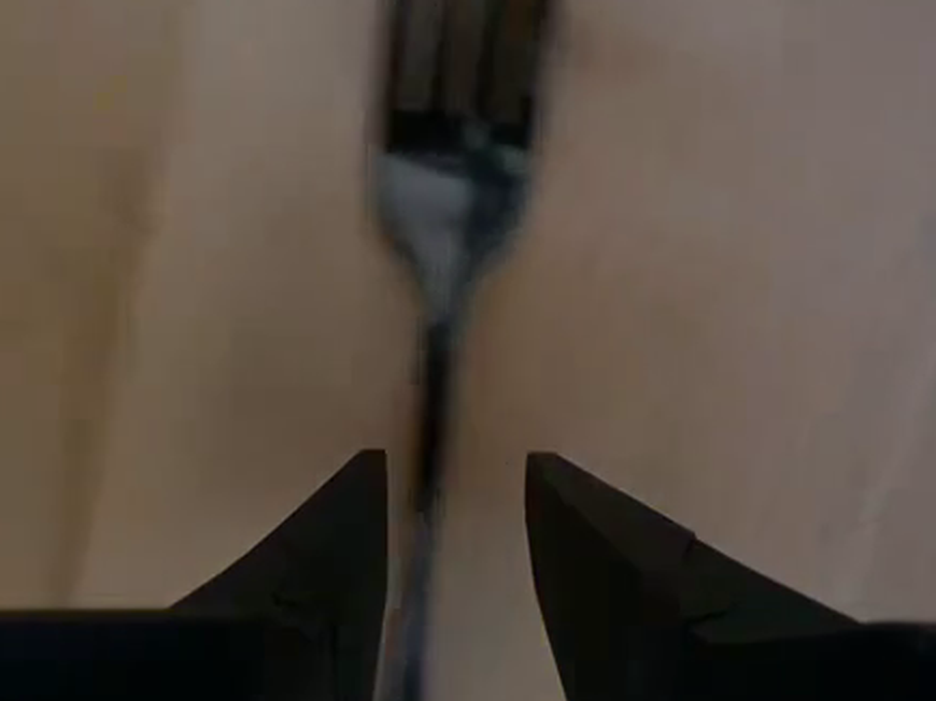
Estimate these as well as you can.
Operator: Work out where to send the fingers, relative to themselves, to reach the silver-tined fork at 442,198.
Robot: 0.2 in to the left / 1.7 in up / 0.8 in forward
